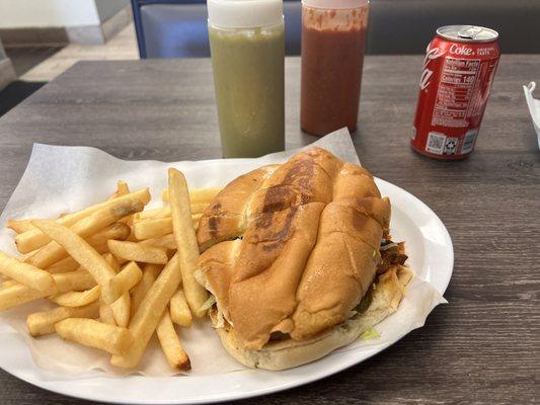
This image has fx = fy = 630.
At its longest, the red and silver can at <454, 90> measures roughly 11.7 centimeters.
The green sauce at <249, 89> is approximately 6.1 centimeters in width.
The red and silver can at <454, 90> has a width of 5.8 centimeters.
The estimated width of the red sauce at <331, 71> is 5.6 centimeters.
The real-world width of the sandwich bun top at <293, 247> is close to 11.4 centimeters.
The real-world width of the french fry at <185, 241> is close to 1.4 centimeters.
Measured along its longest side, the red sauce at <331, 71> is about 11.7 centimeters.
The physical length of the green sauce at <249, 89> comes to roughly 11.5 centimeters.
